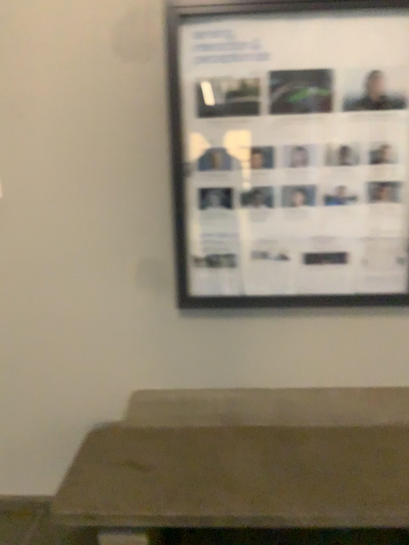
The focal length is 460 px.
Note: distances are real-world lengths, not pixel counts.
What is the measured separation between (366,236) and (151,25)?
3.66 feet

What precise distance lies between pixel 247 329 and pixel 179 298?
12.4 inches

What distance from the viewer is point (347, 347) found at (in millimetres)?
1937

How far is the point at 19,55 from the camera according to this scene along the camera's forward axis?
1720 millimetres

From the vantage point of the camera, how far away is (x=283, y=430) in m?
1.93

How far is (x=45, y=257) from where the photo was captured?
6.24 feet

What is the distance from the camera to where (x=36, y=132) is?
178 cm

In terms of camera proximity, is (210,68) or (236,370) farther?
(236,370)

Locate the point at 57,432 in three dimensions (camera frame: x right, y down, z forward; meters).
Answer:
(-0.66, 0.75, 2.10)

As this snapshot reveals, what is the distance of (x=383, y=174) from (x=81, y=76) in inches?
46.3

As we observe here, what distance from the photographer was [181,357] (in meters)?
1.99

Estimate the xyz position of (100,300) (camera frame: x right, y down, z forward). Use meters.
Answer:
(-0.43, 0.14, 1.94)

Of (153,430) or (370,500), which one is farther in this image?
(153,430)

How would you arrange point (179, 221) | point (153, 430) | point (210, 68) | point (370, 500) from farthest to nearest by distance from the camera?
point (153, 430), point (179, 221), point (210, 68), point (370, 500)

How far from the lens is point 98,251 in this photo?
74.3 inches

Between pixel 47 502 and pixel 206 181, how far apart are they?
65.7 inches

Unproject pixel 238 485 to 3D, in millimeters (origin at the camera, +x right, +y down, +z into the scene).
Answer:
(122, 763, 1613)

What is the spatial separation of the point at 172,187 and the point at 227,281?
434mm

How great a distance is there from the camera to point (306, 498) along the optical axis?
1543 mm

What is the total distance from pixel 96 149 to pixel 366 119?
102 cm

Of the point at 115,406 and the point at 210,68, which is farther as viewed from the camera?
the point at 115,406

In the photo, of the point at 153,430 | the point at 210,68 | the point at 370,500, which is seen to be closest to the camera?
the point at 370,500

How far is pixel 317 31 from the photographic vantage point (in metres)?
1.62
